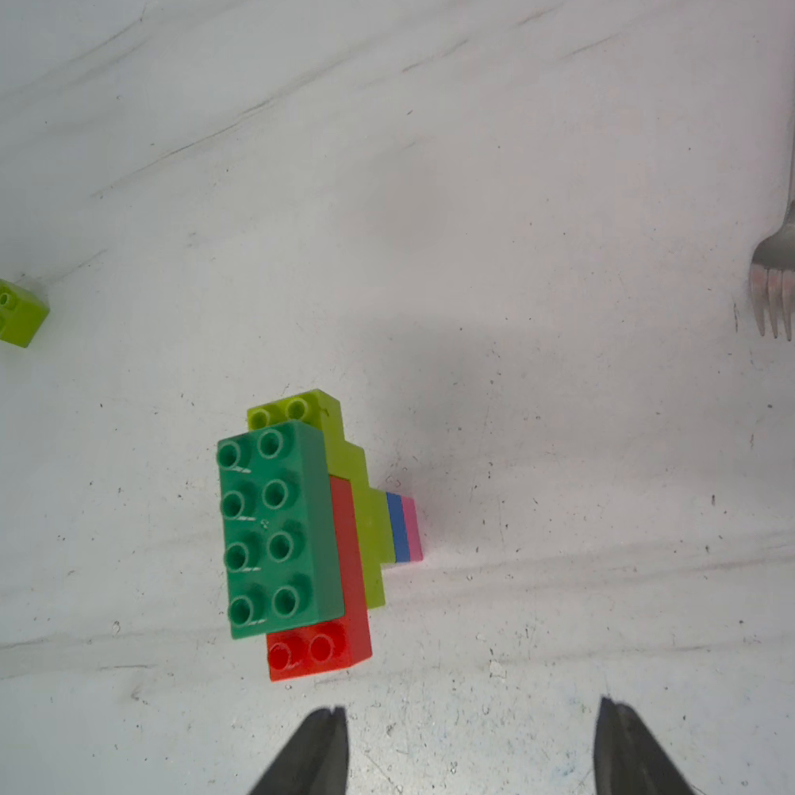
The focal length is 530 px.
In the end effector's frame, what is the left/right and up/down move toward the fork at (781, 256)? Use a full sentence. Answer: To center the fork at (781, 256) on the tool axis, the gripper moves 154mm right and 43mm up.
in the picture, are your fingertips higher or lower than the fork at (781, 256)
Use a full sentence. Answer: In the picture, the fingertips appear lower than the fork at (781, 256).
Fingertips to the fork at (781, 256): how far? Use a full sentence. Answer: The gap from the gripper tips to the fork at (781, 256) is around 265mm.
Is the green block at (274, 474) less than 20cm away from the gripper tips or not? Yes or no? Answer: Yes.
